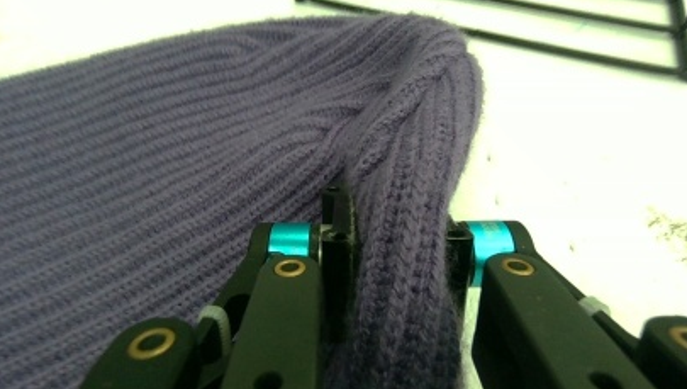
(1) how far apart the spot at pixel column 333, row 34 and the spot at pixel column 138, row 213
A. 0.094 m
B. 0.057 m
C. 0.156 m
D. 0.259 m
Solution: A
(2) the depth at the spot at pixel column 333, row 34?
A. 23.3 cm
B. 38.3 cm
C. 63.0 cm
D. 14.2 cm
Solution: D
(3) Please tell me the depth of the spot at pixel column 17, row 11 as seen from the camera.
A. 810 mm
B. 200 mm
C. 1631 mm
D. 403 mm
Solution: B
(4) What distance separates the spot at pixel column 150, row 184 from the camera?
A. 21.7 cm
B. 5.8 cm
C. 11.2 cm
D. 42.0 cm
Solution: C
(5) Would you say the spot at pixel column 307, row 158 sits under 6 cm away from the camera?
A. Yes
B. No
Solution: B
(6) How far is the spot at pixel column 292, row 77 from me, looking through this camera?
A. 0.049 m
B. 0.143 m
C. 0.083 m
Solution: B
